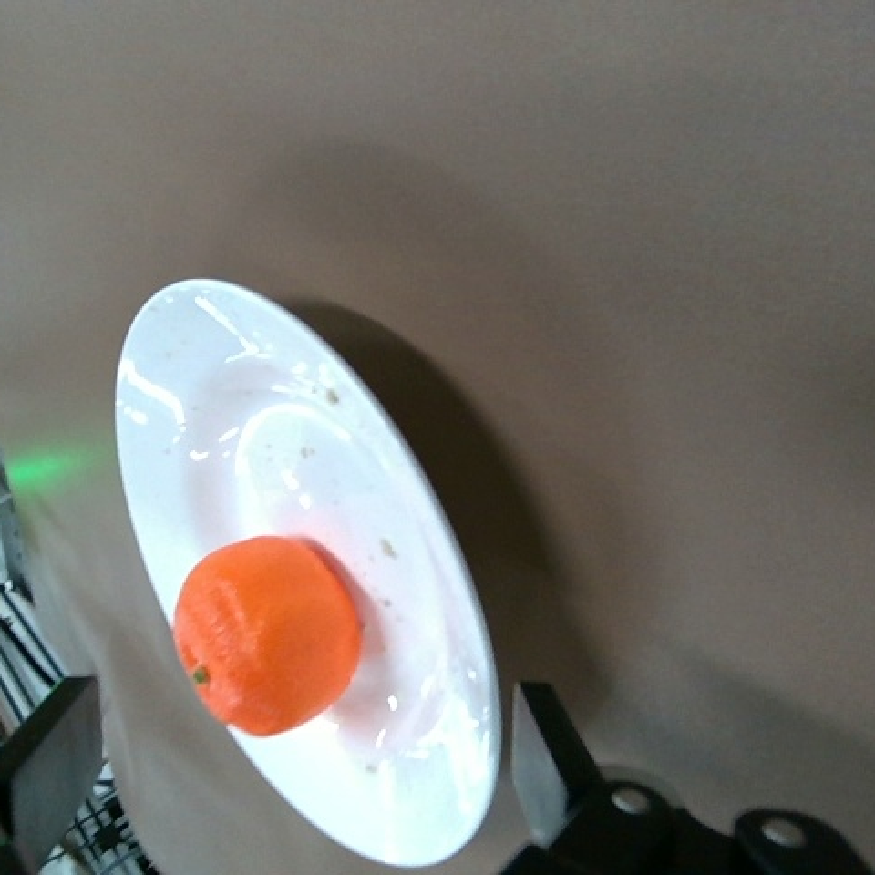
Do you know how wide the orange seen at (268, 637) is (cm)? 6.4 cm
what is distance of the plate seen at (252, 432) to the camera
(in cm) 28.4 cm
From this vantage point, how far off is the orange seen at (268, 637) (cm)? 24.1 cm
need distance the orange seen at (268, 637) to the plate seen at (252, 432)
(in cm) 8.3 cm
